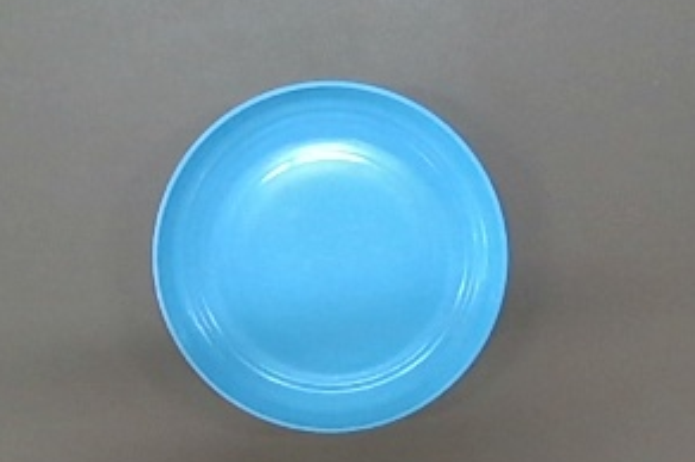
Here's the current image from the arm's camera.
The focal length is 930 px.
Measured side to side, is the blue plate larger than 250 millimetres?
No.
